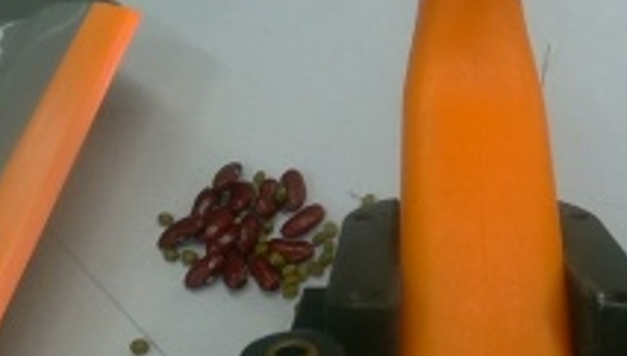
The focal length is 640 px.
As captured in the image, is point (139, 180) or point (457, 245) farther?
point (139, 180)

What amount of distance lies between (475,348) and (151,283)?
0.157 metres

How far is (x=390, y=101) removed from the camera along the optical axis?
0.252m

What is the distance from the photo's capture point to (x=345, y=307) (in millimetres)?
76

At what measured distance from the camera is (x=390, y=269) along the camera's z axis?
0.278 feet

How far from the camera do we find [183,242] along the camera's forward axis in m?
0.223

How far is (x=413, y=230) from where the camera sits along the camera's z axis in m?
0.090

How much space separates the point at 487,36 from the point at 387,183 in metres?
0.116

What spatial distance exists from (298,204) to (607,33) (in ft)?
0.498

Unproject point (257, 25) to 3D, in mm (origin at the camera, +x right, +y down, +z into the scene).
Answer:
(-23, -66, 288)

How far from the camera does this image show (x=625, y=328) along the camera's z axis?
6.9 centimetres

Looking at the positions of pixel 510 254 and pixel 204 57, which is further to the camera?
pixel 204 57

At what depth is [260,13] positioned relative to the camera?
293 mm

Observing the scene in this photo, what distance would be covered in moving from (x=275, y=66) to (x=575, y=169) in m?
0.127

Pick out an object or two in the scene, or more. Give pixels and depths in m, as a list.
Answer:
- orange handle [478, 230]: 0.087 m
- beans [245, 245]: 0.214 m

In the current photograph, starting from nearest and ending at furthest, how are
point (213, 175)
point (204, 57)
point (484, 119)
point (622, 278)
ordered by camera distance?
point (622, 278), point (484, 119), point (213, 175), point (204, 57)

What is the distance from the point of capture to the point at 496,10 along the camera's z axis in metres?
0.116

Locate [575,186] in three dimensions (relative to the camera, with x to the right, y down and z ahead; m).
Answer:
(0.093, 0.003, 0.216)
